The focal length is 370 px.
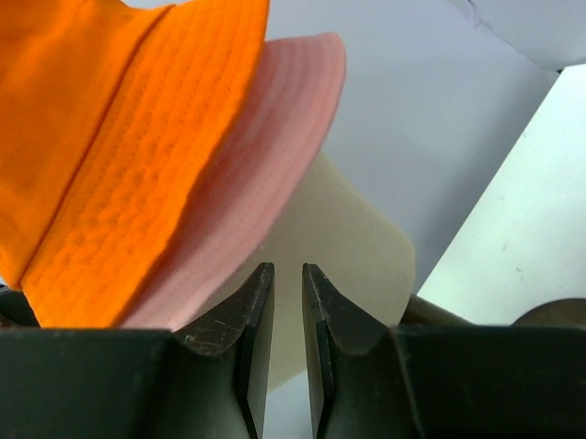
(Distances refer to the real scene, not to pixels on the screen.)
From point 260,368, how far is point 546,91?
623 millimetres

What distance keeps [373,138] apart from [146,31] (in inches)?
16.35

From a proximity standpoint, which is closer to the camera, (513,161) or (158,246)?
(158,246)

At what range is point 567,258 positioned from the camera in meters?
0.363

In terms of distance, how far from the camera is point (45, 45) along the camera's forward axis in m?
0.166

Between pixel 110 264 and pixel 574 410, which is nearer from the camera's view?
pixel 574 410

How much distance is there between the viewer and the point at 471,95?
1.759 ft

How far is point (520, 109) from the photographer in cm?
54.6

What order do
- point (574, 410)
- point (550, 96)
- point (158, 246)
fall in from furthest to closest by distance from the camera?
point (550, 96) > point (158, 246) > point (574, 410)

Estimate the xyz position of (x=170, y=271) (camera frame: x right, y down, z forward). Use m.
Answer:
(-0.052, 0.022, 0.156)

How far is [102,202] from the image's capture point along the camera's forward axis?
0.161 metres

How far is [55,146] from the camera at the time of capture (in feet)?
0.529

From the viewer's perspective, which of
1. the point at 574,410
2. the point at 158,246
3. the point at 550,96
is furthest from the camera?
the point at 550,96

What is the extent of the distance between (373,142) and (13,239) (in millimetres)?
472

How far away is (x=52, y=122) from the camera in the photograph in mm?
161

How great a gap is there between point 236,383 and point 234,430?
0.013m

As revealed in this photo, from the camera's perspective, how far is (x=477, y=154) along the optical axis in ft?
1.847

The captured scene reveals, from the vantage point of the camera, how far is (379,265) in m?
0.224

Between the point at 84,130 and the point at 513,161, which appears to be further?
the point at 513,161

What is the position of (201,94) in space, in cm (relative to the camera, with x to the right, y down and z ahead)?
(-4.0, -5.5, 16.1)

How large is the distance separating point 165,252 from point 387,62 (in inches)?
18.46

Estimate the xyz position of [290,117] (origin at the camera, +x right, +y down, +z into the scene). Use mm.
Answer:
(-1, -47, 172)

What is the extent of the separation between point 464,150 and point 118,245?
0.537m
